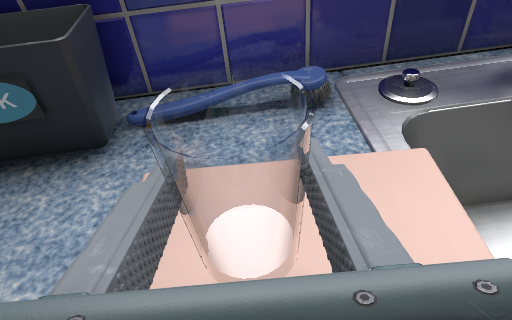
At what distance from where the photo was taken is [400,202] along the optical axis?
0.913ft

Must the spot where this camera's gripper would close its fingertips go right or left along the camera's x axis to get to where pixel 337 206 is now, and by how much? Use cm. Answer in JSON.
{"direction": "right", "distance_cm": 3.8}

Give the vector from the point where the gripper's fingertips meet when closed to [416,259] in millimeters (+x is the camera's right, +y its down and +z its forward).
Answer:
(119, 67, 32)

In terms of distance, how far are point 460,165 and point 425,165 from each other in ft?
0.60

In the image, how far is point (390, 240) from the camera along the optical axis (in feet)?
0.34

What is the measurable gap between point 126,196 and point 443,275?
12.1cm

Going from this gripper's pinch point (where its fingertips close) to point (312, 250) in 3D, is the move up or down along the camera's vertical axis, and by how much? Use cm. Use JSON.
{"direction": "down", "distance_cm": 6.4}

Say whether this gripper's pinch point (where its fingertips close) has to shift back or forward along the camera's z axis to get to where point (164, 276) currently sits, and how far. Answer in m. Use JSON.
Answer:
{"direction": "forward", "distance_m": 0.040}

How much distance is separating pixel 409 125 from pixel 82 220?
13.81 inches

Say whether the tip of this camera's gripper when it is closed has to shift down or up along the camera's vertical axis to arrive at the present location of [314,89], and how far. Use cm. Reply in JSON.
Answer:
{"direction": "up", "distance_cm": 8.3}

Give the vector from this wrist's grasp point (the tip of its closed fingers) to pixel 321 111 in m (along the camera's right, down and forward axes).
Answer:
(0.086, -0.059, 0.204)

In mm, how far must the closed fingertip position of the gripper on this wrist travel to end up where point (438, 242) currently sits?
155

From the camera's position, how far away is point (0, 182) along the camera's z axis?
364 mm

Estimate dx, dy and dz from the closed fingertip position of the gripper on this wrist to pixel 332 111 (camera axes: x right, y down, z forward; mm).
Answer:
(98, -58, 202)

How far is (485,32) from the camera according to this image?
0.47 m

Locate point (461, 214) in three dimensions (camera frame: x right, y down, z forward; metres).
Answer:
(0.155, 0.041, 0.264)

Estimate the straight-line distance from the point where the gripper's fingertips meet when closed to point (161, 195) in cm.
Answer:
6.4

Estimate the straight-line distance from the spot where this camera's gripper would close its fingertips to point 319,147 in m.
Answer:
0.05

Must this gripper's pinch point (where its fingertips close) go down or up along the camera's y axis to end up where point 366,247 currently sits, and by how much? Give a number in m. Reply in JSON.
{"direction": "down", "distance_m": 0.024}

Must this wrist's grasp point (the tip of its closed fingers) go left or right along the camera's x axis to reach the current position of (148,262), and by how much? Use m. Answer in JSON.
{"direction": "left", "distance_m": 0.032}
